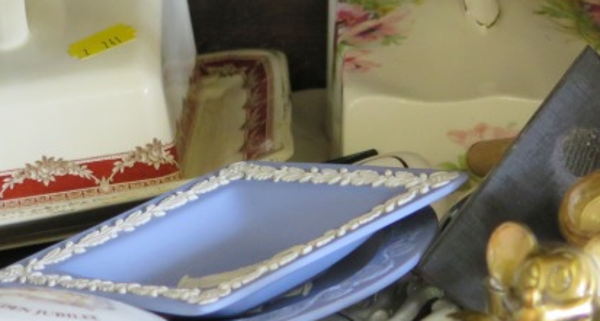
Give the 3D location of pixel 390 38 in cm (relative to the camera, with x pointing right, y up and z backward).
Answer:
(6, 8, -98)

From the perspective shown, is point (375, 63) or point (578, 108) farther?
point (375, 63)

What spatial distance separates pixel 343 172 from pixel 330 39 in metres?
0.31

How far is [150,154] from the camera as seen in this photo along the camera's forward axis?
871 mm

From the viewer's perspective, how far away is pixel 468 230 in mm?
684

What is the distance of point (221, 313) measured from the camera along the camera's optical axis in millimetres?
694

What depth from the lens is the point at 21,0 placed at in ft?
3.02

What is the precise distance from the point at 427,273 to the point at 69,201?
27 centimetres

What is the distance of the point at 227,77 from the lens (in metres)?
1.08

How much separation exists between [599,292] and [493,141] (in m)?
0.32

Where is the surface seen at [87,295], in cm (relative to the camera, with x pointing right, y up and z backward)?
(-10, -6, -67)

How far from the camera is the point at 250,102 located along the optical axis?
1.03m

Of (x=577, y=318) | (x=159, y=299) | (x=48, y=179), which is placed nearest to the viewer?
(x=577, y=318)

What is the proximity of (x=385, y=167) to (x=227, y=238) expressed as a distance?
91 mm

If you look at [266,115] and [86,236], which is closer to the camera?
[86,236]

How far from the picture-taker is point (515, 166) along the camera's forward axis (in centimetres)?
70

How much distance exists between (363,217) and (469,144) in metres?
0.23

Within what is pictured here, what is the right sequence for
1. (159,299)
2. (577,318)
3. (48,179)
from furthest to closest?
(48,179) > (159,299) > (577,318)

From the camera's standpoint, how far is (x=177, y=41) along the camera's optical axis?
1028 mm

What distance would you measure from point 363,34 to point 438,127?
0.12 m

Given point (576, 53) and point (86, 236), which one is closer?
point (86, 236)

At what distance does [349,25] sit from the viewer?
101 cm

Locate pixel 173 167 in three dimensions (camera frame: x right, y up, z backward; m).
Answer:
(-0.08, 0.00, -0.87)
